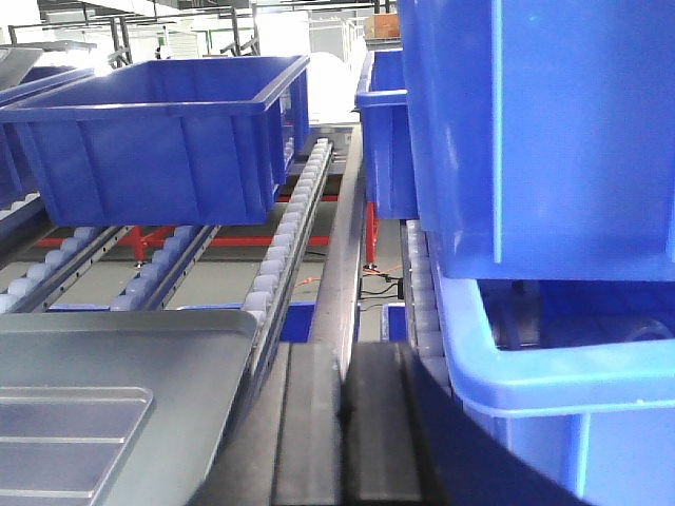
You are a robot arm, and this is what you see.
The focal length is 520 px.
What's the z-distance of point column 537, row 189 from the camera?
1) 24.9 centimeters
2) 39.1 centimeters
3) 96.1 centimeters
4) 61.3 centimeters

1) 24.9 centimeters

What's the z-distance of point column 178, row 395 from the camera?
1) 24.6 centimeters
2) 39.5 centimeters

2) 39.5 centimeters

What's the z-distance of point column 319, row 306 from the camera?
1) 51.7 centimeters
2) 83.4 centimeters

1) 51.7 centimeters

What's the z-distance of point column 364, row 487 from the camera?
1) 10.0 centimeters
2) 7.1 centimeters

2) 7.1 centimeters

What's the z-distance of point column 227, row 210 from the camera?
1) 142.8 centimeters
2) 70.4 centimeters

2) 70.4 centimeters

